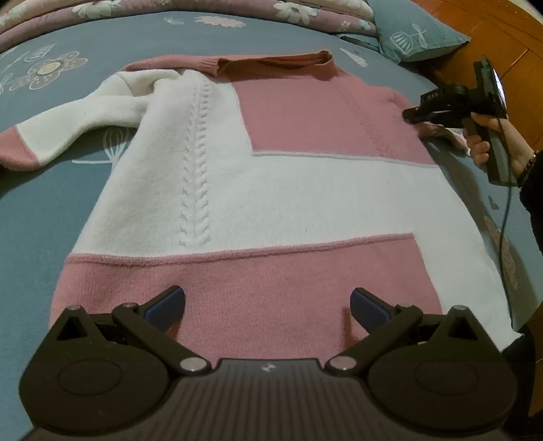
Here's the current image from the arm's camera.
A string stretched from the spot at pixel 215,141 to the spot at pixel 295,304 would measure 15.3 centimeters.
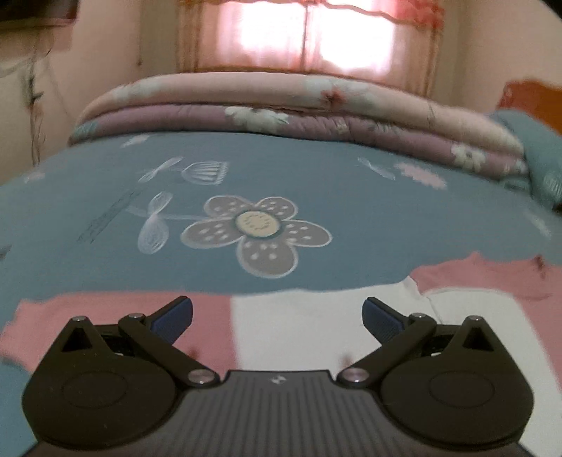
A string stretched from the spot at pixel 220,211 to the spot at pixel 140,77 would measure 214.5 centimeters.
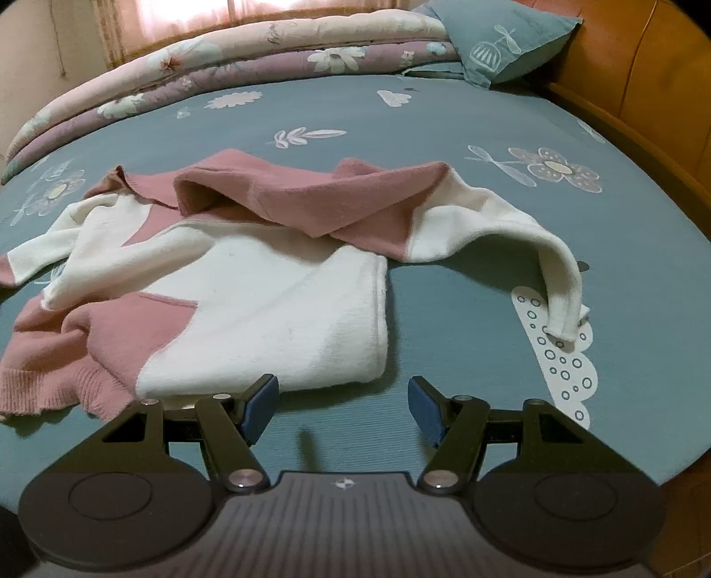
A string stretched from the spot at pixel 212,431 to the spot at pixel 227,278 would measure 20.6 centimeters.
